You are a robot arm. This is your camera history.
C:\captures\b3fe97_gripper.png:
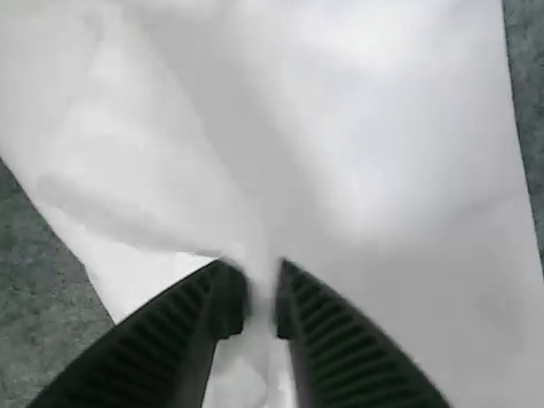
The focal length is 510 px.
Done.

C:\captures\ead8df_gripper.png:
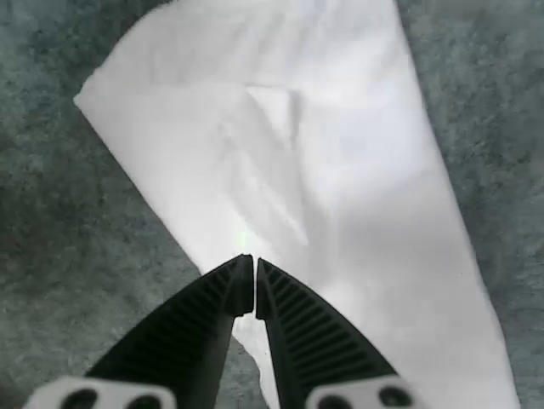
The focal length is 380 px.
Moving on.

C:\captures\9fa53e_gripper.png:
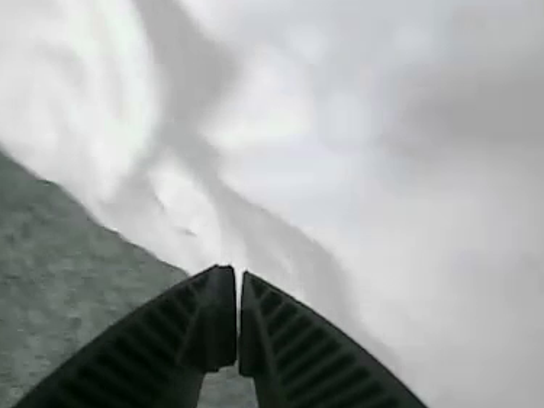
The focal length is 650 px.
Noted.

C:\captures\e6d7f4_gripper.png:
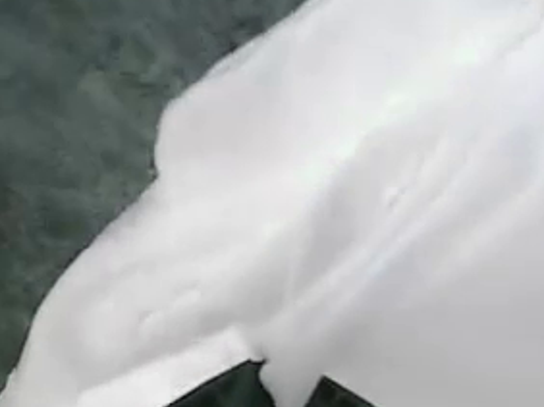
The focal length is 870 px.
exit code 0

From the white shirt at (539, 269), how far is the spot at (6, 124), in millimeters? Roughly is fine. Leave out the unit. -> 99
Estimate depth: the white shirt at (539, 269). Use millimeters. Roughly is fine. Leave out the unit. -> 147
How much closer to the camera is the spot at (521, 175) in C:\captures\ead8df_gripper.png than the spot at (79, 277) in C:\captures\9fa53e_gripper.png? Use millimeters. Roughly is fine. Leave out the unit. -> 31
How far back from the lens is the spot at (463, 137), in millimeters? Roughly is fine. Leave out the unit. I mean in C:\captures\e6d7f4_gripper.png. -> 141
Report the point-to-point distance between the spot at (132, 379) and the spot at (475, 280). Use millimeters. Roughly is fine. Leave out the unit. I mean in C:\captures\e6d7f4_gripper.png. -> 63
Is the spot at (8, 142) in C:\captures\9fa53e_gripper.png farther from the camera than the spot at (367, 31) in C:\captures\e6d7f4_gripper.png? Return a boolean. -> true
